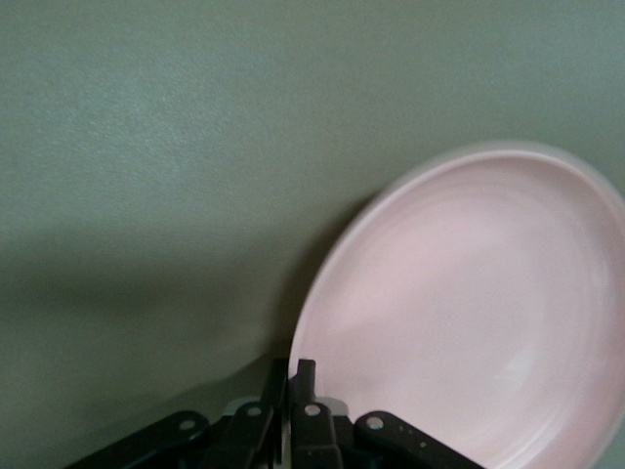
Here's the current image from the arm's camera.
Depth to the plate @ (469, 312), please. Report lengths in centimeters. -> approx. 18.9 centimeters
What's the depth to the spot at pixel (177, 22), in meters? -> approx. 0.139 meters
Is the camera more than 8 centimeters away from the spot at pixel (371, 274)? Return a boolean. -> true
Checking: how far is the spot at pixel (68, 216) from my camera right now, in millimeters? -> approx. 130 millimeters
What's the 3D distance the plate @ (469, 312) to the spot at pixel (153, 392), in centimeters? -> approx. 14.8 centimeters
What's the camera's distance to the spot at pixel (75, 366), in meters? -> approx. 0.134 meters
